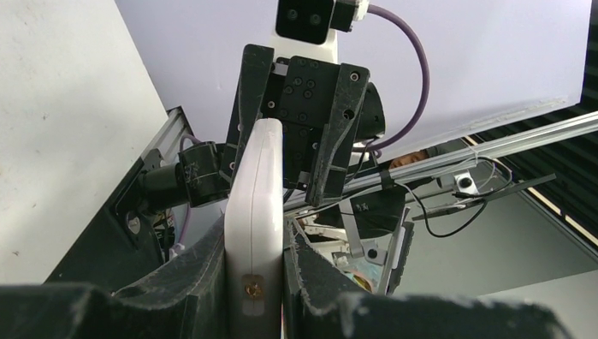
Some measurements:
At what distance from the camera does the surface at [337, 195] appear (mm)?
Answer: 282 millimeters
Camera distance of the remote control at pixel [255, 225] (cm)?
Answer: 9.8 centimeters
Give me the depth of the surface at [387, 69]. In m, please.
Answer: 0.829 meters
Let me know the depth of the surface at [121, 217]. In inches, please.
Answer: 17.7 inches
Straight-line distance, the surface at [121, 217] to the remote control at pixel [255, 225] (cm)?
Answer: 41.4 centimeters
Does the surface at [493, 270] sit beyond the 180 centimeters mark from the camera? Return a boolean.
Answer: True
